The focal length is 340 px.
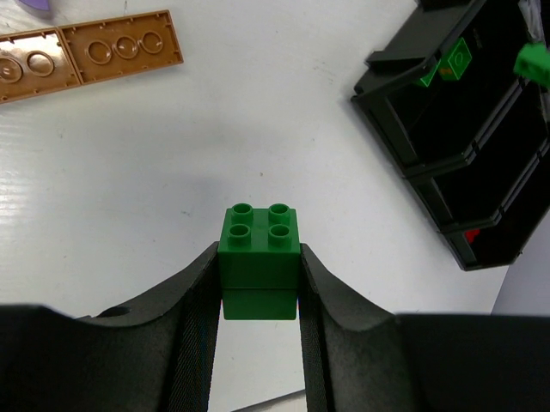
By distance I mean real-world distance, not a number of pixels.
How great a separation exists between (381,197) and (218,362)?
0.870ft

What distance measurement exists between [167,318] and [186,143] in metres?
0.220

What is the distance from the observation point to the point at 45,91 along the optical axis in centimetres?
18.7

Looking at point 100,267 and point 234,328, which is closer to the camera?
point 100,267

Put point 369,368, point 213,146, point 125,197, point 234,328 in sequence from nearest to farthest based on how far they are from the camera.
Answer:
point 369,368 < point 125,197 < point 213,146 < point 234,328

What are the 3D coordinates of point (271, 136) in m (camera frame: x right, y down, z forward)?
(-0.002, -0.065, 0.309)

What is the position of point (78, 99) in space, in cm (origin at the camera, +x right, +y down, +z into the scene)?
(-13.2, -7.4, 22.4)

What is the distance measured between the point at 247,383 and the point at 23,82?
0.358 m

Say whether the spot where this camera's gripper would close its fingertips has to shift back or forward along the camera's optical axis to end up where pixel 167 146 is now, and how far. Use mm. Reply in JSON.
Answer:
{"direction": "forward", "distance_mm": 114}

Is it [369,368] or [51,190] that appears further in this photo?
[51,190]

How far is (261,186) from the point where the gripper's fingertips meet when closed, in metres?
0.174

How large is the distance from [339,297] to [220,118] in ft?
0.733

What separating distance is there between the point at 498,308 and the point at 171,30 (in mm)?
806

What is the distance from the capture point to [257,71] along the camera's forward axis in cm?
28.3

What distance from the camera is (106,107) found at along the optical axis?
0.769 feet

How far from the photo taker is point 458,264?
55.8 cm

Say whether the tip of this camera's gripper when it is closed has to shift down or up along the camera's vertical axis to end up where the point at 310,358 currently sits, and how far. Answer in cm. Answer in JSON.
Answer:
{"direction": "down", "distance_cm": 2.4}

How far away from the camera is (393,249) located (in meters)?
0.454

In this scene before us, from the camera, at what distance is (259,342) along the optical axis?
0.378m

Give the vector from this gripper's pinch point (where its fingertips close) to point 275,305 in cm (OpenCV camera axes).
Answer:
(0.7, 2.3, -1.0)

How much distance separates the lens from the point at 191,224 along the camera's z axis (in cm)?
29.4

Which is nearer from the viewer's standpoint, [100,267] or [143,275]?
[100,267]

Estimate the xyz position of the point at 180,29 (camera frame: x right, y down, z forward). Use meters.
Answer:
(-0.068, -0.131, 0.243)

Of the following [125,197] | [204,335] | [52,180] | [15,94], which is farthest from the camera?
[125,197]

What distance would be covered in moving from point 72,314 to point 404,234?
1.285 feet

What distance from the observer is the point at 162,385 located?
6.5cm

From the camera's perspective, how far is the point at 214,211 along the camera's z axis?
30.1 cm
